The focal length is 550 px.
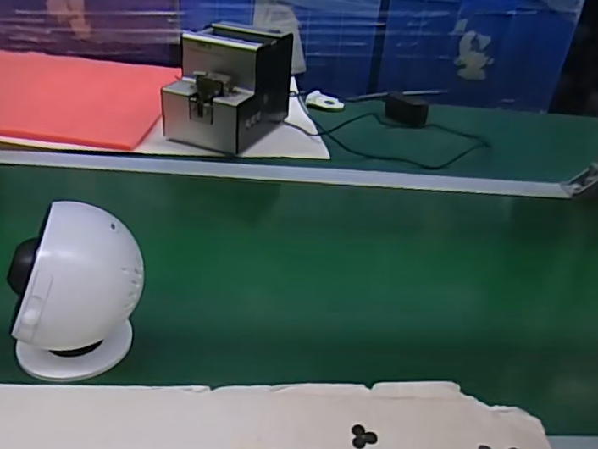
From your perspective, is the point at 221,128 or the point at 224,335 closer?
the point at 221,128

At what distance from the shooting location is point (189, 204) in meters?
1.188

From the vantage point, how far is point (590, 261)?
1.643m

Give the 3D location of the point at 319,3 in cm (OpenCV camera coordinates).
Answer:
(4.1, -44.0, 108.7)

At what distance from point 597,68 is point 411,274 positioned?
27.42 inches

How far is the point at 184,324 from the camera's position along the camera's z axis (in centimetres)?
119.2

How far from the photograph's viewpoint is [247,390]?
407 mm

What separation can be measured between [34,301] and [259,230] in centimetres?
88.5

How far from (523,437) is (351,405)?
12.6 cm

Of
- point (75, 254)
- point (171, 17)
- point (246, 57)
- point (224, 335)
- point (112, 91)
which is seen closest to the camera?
point (75, 254)

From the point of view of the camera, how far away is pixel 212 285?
1207mm

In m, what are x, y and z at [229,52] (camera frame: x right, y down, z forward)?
(-0.097, -0.243, 0.769)

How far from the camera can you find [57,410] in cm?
37.5

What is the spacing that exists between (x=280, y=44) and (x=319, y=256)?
588mm

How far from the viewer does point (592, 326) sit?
1.639 meters

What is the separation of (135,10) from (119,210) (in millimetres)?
418

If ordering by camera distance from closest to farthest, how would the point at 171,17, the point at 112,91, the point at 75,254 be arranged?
the point at 75,254 < the point at 112,91 < the point at 171,17

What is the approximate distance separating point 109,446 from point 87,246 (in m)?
0.135

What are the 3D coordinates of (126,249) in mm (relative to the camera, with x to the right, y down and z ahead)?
(-126, 18, 399)

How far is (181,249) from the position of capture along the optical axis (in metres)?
1.195

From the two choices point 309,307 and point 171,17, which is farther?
point 309,307

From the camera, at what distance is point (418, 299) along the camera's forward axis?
4.259 feet

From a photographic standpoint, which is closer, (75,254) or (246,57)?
(75,254)
